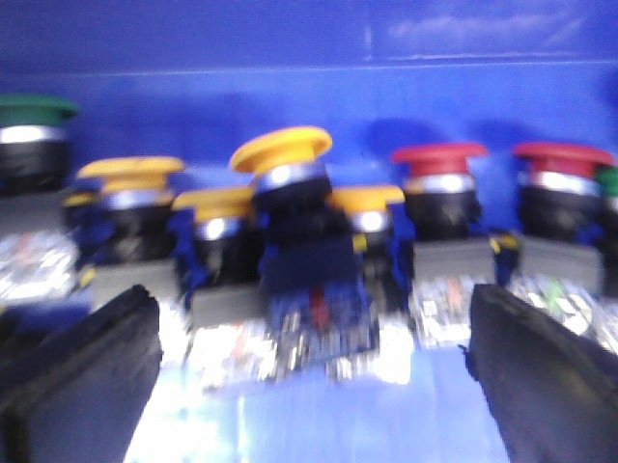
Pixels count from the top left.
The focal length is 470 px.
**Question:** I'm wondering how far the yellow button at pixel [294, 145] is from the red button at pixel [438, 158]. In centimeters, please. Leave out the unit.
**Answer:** 5.9

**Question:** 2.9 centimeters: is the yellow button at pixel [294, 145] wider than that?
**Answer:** Nope.

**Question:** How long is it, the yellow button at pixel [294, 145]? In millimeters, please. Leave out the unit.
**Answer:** 37

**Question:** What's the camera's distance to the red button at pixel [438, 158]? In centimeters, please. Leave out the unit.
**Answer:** 18.5

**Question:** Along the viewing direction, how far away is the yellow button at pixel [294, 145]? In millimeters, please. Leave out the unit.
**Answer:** 164

